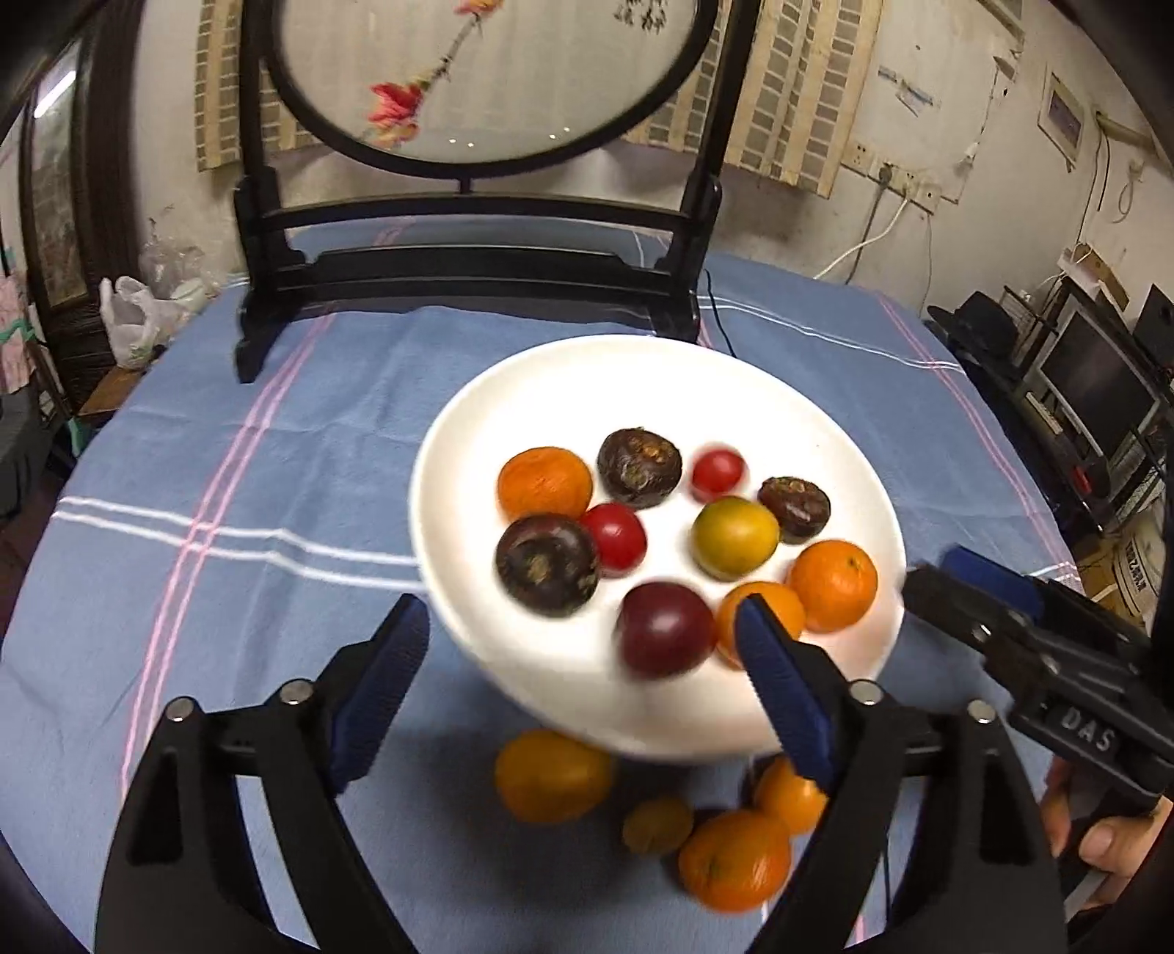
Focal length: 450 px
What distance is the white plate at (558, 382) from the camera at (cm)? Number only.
27.2
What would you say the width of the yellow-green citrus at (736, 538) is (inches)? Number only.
1.6
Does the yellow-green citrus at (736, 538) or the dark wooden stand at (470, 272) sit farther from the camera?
dark wooden stand
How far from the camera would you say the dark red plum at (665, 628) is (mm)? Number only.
152
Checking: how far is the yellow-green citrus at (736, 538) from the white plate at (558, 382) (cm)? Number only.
14.5
